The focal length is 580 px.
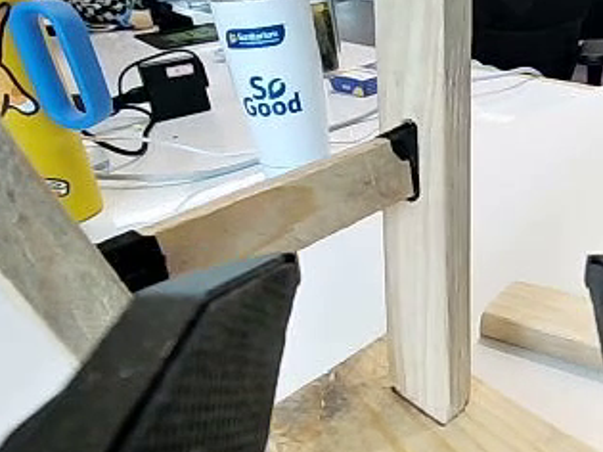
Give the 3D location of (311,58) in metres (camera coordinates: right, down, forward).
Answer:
(0.010, -0.152, 0.537)

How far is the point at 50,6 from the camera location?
47.8 centimetres

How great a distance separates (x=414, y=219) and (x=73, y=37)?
35.7cm

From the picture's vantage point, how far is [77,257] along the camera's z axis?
0.150 metres

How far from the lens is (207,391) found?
0.242 feet

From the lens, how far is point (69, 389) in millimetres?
69

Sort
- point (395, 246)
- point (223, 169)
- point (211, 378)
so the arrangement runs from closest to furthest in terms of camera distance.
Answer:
point (211, 378) < point (395, 246) < point (223, 169)

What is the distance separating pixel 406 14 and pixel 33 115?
0.402m

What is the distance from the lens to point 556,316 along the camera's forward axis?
29.1 cm

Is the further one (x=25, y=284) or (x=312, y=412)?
(x=312, y=412)

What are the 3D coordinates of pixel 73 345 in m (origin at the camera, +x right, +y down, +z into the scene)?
(-0.052, 0.028, 0.153)

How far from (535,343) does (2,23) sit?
44.8 centimetres

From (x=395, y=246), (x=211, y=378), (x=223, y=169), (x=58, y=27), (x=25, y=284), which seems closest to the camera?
(x=211, y=378)

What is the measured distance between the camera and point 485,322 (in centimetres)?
30.8

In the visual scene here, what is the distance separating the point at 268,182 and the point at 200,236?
0.093 ft

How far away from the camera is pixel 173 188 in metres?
0.608

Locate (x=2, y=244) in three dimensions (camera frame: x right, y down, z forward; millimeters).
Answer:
(-61, 4, 140)

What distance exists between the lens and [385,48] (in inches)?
8.57

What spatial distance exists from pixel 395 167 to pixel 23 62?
39.5 centimetres

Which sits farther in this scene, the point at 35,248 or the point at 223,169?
the point at 223,169

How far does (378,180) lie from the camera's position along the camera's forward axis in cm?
20.9

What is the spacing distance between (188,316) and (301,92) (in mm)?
483
